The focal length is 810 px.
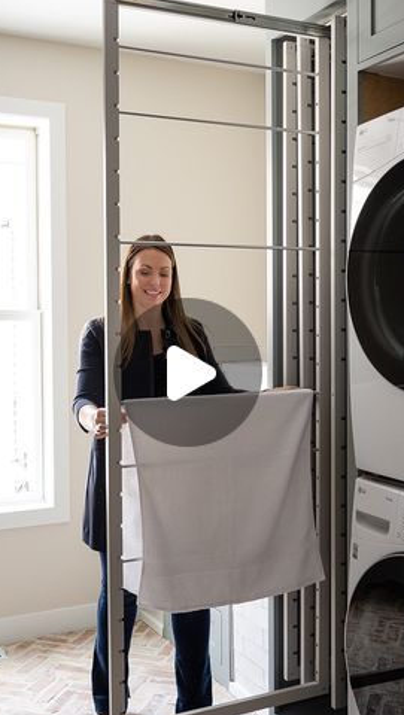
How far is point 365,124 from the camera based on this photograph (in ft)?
6.65

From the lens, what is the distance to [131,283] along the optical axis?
2388 millimetres

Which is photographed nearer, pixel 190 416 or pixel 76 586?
pixel 190 416

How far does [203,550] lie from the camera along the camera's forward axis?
7.01ft

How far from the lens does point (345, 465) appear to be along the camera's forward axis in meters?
2.35

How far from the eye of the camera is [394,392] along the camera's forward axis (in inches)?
75.9

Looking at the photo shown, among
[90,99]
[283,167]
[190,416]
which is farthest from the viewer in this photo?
[90,99]

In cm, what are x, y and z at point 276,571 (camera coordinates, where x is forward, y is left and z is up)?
(223, -20, -59)

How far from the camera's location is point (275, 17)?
2.32 metres

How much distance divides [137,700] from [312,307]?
5.14 feet

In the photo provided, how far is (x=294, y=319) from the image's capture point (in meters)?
2.47

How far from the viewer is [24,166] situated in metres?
3.52

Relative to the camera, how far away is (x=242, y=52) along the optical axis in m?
3.52

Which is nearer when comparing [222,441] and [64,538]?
[222,441]

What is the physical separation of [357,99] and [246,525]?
3.85 feet

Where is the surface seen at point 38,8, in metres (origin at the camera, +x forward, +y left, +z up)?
(3.04, 0.61, 1.30)

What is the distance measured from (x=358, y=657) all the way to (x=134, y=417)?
82cm

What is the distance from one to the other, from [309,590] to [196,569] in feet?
1.68

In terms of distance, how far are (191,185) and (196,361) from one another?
154 centimetres

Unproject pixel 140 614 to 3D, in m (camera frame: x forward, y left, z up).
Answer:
(3.68, 0.28, -1.17)

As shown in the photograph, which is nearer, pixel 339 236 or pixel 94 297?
pixel 339 236

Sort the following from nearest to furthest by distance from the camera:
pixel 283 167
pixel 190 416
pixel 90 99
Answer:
1. pixel 190 416
2. pixel 283 167
3. pixel 90 99

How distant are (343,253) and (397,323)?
1.40 ft
